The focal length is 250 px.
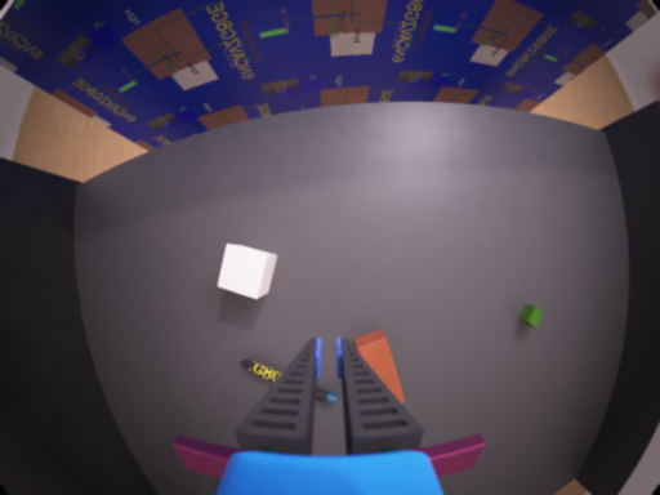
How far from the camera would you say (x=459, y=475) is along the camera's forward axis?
0.273 meters

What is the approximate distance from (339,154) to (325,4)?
0.252 m

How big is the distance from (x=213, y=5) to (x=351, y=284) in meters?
0.435

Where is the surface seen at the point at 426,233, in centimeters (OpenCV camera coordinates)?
(11.6, -1.6, 28.8)

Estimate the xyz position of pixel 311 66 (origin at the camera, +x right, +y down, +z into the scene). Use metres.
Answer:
(-0.036, -0.352, 0.402)

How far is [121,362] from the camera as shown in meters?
0.288

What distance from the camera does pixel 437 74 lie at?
1.430 ft

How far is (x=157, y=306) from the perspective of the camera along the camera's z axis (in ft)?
0.952

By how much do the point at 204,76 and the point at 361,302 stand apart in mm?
484

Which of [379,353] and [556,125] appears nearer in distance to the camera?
[379,353]

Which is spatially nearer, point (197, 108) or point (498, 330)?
point (498, 330)

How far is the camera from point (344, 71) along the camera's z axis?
429mm

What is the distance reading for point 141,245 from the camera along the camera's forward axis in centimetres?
29.3

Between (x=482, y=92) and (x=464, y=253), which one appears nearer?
(x=464, y=253)

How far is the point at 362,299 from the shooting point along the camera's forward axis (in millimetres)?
287

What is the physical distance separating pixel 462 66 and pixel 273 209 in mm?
511

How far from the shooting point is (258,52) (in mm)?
337
